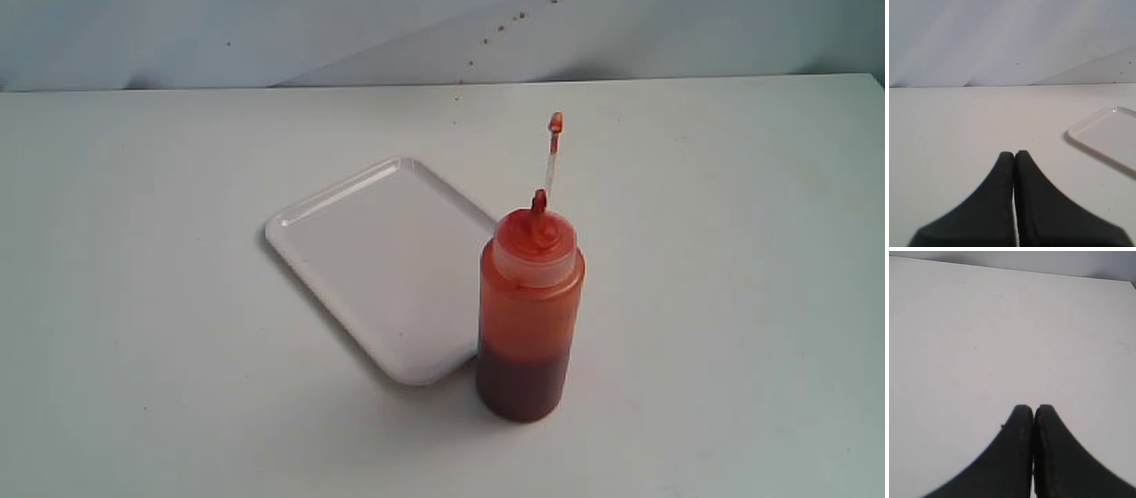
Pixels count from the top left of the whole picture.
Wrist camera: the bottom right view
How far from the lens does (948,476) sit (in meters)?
0.30

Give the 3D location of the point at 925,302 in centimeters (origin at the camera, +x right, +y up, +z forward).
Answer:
(-13.8, 11.4, 54.4)

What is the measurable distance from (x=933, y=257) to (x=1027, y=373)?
0.39 metres

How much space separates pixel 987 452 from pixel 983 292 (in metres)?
0.54

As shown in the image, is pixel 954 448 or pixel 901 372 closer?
pixel 954 448

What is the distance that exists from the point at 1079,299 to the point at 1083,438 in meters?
0.34

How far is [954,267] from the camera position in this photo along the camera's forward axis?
67.1cm

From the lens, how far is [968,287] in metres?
0.61

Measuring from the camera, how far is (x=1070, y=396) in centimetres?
40.3

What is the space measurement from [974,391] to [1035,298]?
27.5 centimetres

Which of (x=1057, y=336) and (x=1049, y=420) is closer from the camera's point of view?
(x=1049, y=420)

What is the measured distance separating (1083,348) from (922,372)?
224mm

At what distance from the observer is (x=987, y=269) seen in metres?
0.68

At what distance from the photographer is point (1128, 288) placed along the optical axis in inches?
26.99

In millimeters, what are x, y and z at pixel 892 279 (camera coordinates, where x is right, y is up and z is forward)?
(-205, 163, 595)

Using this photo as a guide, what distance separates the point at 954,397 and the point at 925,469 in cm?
9.4

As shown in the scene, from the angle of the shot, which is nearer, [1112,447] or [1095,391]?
[1112,447]

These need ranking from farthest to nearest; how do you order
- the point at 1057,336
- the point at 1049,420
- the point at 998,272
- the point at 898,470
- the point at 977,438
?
the point at 998,272 → the point at 1057,336 → the point at 977,438 → the point at 898,470 → the point at 1049,420

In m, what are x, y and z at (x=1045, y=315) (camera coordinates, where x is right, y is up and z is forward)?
(0.054, 0.097, 0.556)

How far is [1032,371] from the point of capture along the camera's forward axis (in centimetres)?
43.3

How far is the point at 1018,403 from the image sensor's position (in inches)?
15.11

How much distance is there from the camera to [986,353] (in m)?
0.45

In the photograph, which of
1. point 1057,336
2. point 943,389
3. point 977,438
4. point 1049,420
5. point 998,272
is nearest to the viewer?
point 1049,420
